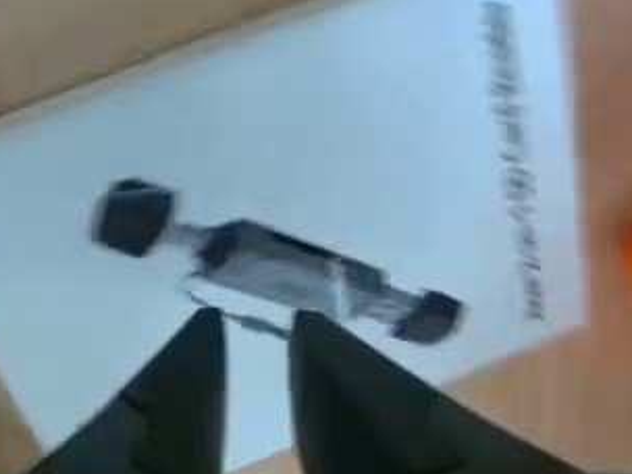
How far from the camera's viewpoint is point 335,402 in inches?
3.26

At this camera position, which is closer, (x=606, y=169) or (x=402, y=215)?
(x=402, y=215)

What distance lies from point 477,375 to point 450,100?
80 mm

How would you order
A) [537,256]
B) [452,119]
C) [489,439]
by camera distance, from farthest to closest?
[537,256]
[452,119]
[489,439]

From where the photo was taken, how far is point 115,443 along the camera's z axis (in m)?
0.062

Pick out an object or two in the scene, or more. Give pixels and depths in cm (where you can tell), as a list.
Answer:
- short silvery cable [281, 265]
- flat white packet [312, 171]: 12.9 cm

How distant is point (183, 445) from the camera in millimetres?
63

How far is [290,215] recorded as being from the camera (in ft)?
0.429

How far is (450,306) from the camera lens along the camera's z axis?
0.506 ft

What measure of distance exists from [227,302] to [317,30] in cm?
5.4

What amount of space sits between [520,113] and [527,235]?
0.028 m

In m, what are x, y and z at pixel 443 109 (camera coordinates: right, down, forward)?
(0.023, -0.024, 0.132)

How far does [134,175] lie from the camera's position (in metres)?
0.117

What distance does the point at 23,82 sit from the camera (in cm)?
11.2

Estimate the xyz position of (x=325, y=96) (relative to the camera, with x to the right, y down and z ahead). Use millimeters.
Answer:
(1, -25, 123)

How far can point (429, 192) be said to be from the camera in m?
0.139

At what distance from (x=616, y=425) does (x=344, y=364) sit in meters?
0.152

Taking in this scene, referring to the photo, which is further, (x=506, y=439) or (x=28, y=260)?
(x=28, y=260)
